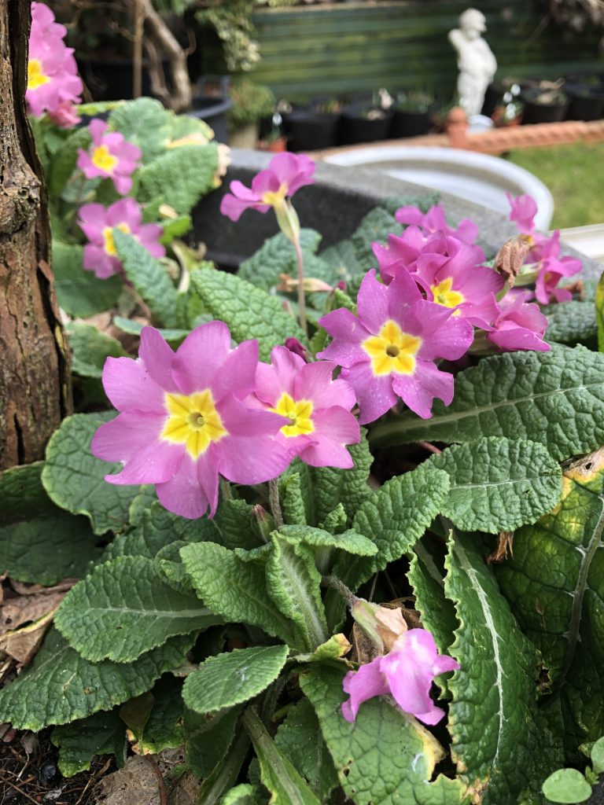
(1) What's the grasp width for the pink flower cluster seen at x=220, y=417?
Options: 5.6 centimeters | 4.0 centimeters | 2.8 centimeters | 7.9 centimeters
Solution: 5.6 centimeters
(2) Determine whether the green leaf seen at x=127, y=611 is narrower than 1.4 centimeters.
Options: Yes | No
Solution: No
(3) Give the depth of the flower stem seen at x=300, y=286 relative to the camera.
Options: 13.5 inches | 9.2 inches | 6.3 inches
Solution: 13.5 inches
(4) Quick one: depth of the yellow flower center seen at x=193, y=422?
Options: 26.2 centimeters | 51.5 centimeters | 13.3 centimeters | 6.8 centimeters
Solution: 26.2 centimeters
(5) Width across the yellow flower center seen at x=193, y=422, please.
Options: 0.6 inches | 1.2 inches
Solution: 0.6 inches
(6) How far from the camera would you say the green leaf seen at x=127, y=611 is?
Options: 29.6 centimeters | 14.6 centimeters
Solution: 29.6 centimeters
